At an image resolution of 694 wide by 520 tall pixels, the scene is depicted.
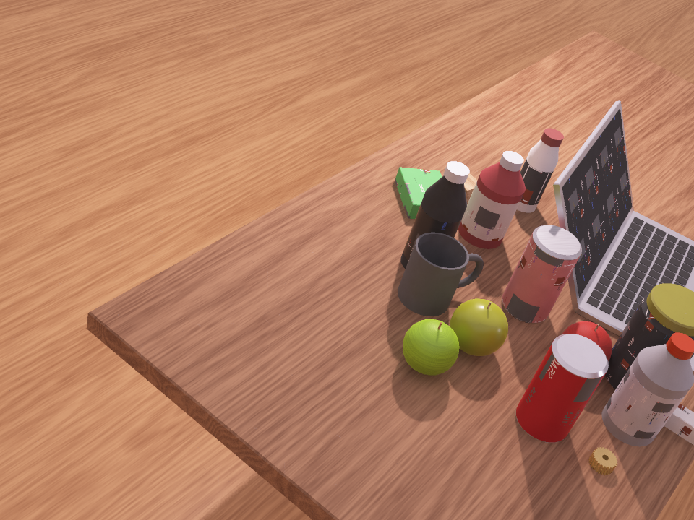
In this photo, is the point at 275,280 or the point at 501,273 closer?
the point at 275,280

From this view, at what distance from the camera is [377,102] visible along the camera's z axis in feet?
9.278

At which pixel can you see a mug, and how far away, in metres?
(431, 280), 1.180 metres

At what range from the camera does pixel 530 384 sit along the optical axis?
1091 millimetres

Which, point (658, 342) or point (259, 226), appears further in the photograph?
point (259, 226)

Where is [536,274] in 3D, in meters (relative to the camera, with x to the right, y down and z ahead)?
(0.241, 0.018, 1.203)

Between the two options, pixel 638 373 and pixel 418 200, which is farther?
pixel 418 200

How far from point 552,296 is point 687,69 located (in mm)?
2661

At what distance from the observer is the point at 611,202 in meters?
1.404

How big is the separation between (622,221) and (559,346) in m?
0.473

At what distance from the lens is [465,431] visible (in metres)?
1.086

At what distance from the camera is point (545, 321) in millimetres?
1268

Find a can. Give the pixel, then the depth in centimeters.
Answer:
(561, 387), 104.4 centimeters

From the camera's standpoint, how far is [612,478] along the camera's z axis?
1087 mm

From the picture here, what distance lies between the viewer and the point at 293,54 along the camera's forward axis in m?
2.924

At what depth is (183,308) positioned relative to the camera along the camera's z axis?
3.689ft

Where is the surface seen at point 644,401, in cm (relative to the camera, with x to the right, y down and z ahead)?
(34.2, 16.3, 109.1)

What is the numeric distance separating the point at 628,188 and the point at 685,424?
0.452 meters

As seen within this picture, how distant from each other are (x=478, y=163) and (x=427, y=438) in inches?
23.35
